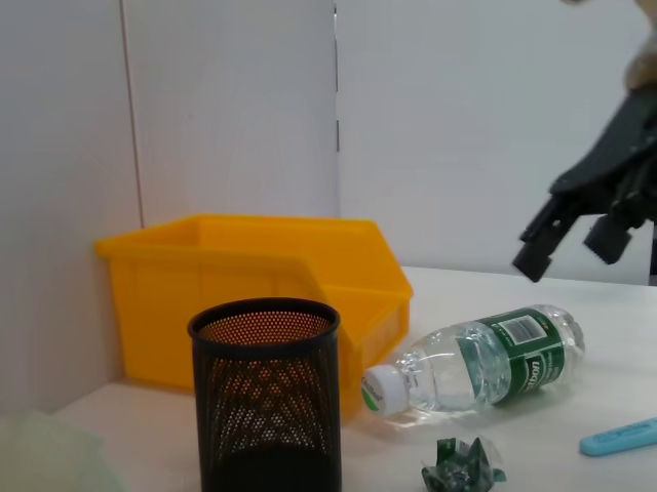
estimated depth of the yellow bin @ (258, 288) = 44 cm
the yellow bin @ (258, 288) / the point at (239, 63) distance = 31 cm
measured distance the point at (46, 333) to the point at (295, 235) = 21 cm
the point at (604, 331) distance from lens = 59 cm
camera-to-point at (465, 335) distance = 44 cm
the point at (239, 63) range from camera = 65 cm
viewer distance to the point at (550, 60) = 74 cm
farther target (the point at (295, 235), the point at (46, 333)) = the point at (295, 235)
